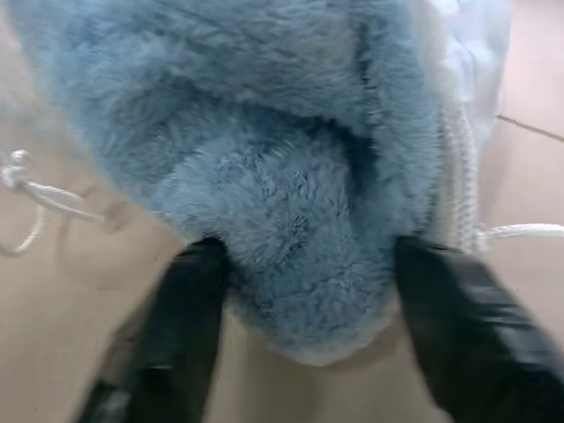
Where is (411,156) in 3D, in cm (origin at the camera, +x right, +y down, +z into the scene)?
(2.9, -1.2, 8.2)

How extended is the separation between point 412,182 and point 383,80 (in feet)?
0.080

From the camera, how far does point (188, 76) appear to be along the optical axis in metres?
0.073

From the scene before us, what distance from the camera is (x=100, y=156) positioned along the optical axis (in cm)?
8.4

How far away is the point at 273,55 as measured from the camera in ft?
0.214

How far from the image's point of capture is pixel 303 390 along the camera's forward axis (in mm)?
98

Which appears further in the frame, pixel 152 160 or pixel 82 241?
pixel 82 241

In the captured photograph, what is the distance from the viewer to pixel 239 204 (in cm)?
8.2

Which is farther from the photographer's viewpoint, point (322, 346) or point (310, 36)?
point (322, 346)

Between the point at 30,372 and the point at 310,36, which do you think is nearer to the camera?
the point at 310,36

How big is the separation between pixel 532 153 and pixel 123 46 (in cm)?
16.0

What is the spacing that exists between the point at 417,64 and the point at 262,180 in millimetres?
40

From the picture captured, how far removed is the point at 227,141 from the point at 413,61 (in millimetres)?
42

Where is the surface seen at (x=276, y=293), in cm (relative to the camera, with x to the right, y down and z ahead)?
(-0.1, 2.0, 9.1)

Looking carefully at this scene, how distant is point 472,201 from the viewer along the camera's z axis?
93 mm

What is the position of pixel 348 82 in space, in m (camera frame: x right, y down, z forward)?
(0.013, -0.025, 0.072)

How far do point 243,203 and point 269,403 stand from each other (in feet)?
0.182

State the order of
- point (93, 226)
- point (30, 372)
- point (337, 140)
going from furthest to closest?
point (93, 226), point (30, 372), point (337, 140)

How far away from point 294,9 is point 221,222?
0.149ft

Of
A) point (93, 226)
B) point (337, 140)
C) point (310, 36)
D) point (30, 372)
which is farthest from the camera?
point (93, 226)

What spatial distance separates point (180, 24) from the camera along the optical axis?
0.066m

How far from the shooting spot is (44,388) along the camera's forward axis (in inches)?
4.29

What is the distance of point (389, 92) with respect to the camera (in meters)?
0.076
